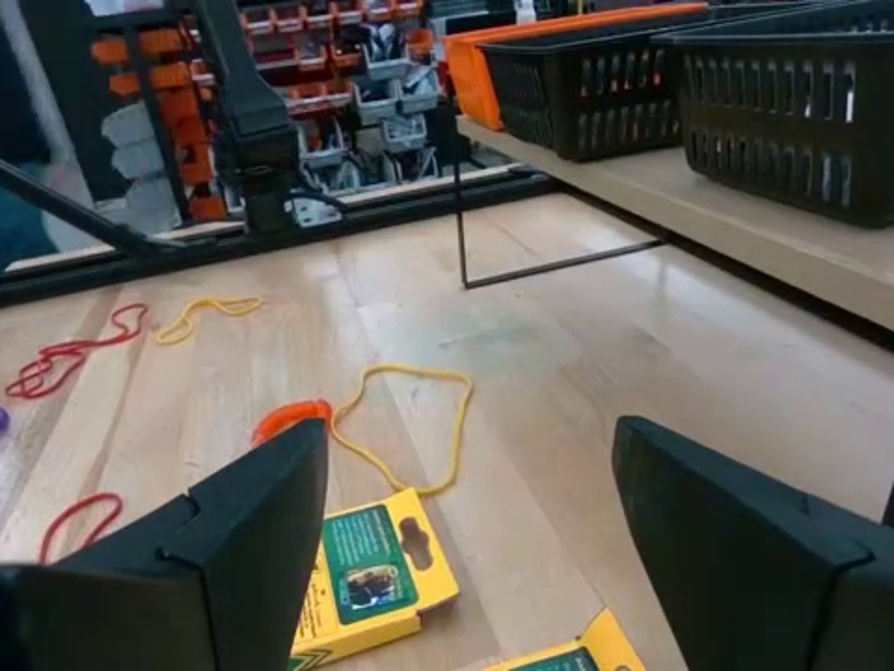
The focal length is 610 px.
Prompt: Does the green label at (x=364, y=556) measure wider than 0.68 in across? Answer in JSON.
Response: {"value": true}

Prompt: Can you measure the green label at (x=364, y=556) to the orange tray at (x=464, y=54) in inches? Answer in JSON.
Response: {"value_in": 12.1}

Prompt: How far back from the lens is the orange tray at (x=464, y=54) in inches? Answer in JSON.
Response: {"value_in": 15.3}

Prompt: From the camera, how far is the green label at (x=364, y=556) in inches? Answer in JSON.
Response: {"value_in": 11.0}

